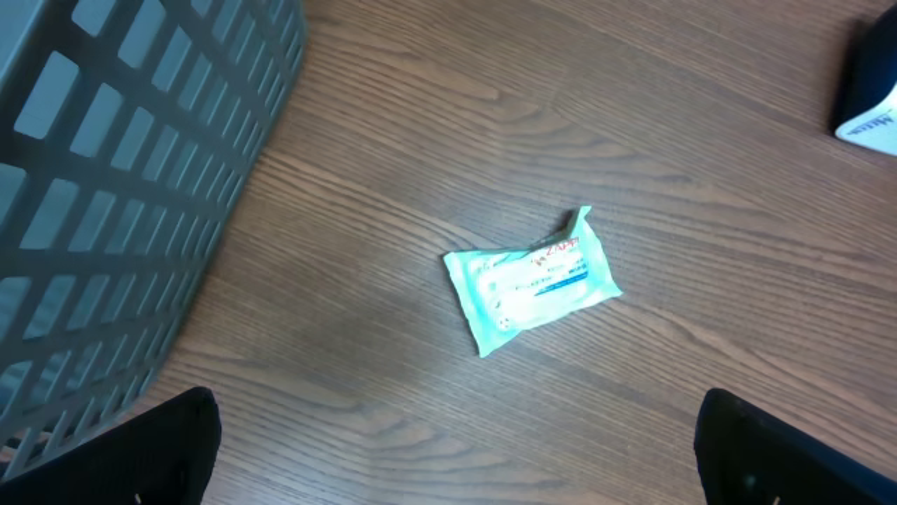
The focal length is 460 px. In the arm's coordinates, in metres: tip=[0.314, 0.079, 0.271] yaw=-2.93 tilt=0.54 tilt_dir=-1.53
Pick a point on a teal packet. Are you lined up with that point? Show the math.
Teal packet: pixel (522, 286)
Going straight down, the gripper lands at: (413, 321)
Gap right in the picture ≈ 0.082 m
Gap up in the picture ≈ 0.028 m
Picture right, in the arm's axes = (cos(yaw), sin(yaw)) = (cos(-2.93), sin(-2.93)) = (-0.978, -0.210)
Picture up, in the arm's axes = (-sin(yaw), cos(yaw)) = (0.210, -0.978)
Move = gap right * picture right + gap up * picture up = 0.082 * (-0.978, -0.210) + 0.028 * (0.210, -0.978) = (-0.074, -0.045) m
Goal = tip + move = (0.314, 0.079) + (-0.074, -0.045) = (0.240, 0.034) m
Length of the move = sqrt((-0.074)^2 + (-0.045)^2) = 0.087 m
Lined up (within 0.02 m)? 0.087 >= 0.02, so no
